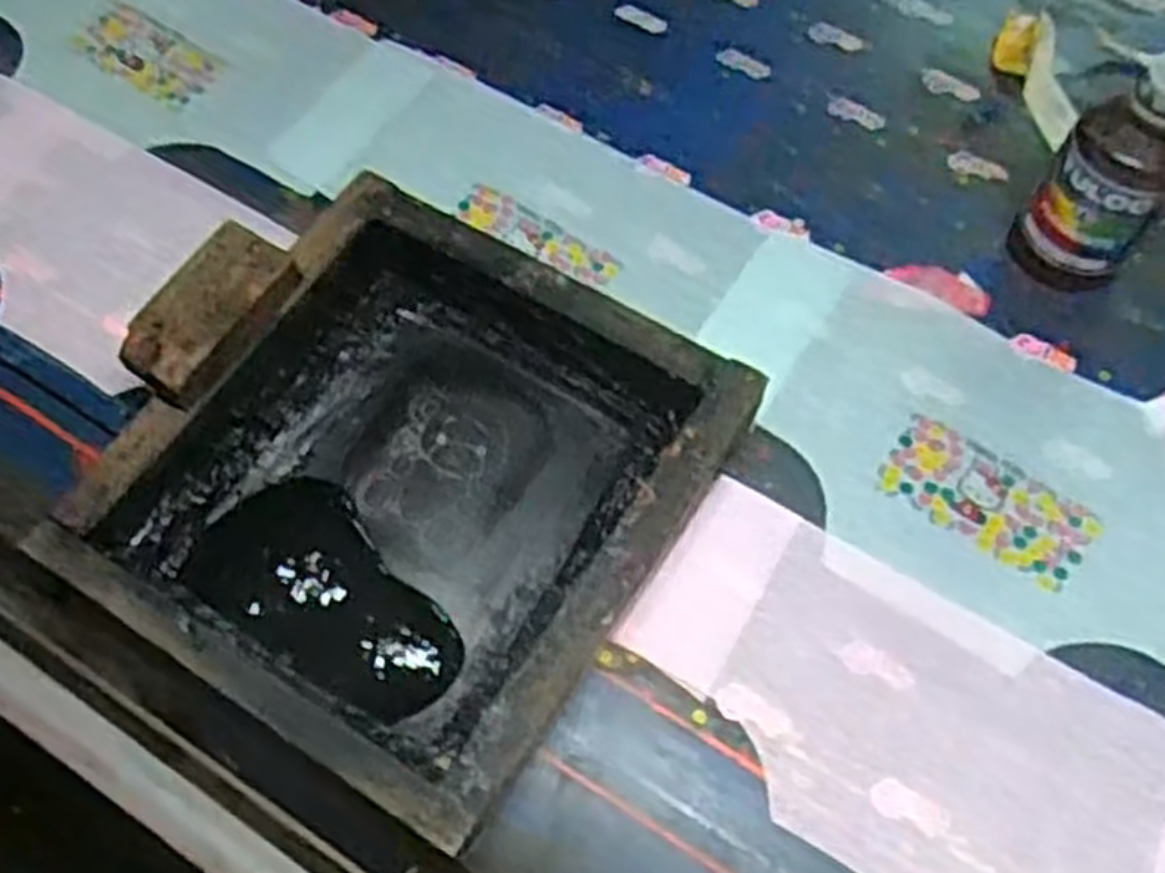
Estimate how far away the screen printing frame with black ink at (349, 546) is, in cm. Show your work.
Opposite edges: (523, 250), (221, 693)
True size ≈ 25.4 cm
Size in pixels = √((523 - 221)² + (693 - 250)²) = 536 px
Focal length ≈ 1100 px
Depth = focal length · true size / size in pixels = 1100 · 25.4 / 536 = 52.1 cm
